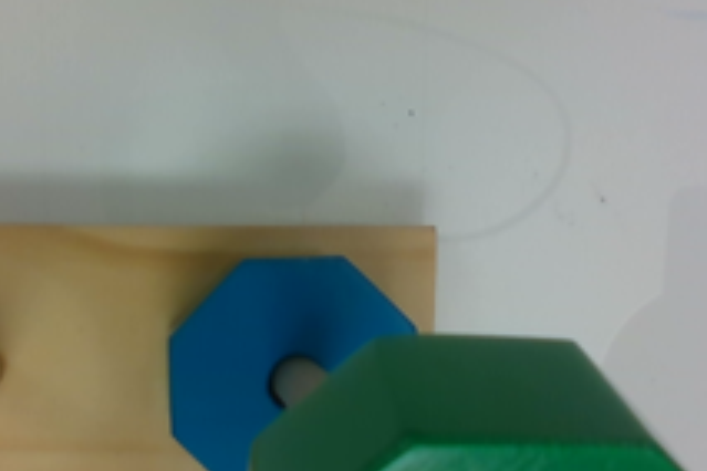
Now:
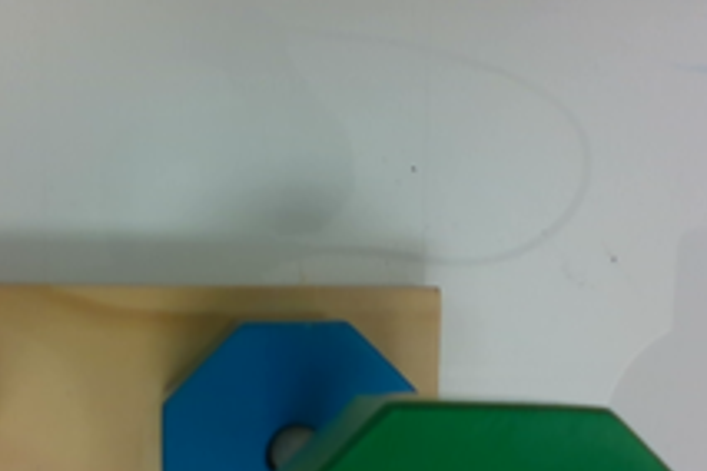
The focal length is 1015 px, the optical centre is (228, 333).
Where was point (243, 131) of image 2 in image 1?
[246, 77]
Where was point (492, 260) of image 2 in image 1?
[485, 201]
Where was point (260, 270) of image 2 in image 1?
[262, 212]
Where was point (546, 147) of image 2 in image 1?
[536, 92]
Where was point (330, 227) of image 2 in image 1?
[329, 170]
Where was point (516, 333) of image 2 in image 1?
[507, 271]
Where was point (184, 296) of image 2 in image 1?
[190, 236]
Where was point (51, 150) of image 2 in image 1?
[61, 97]
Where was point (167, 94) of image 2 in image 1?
[172, 42]
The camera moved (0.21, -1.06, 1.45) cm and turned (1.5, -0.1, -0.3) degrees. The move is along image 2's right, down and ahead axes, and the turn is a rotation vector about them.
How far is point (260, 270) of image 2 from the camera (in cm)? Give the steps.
Same point in image 1: (262, 212)
Lens distortion: small
Without the rotation = (262, 212) rotated by (-1.5, 0.1, 0.3) degrees = (264, 239)
Disparity in y = 239 - 270 = -31 px
Pixels from centre = 239 - 333 = -94 px
Depth = (focal length · move down - pixels from centre · move ahead) / disparity = (1015 · (-1.06) - (-94) · 1.45) / (-31) = (-1075.9 - (-136.3)) / (-31) = -939.6 / (-31) = 30.3 cm
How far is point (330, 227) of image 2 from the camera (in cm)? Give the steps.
Same point in image 1: (329, 170)
Lens distortion: small
Without the rotation = (329, 170) rotated by (-1.5, 0.1, 0.3) degrees = (331, 198)
Disparity in y = 198 - 227 = -29 px
Pixels from centre = 198 - 333 = -135 px
Depth = (focal length · move down - pixels from centre · move ahead) / disparity = (1015 · (-1.06) - (-135) · 1.45) / (-29) = (-1075.9 - (-195.75)) / (-29) = -880.15 / (-29) = 30.3 cm
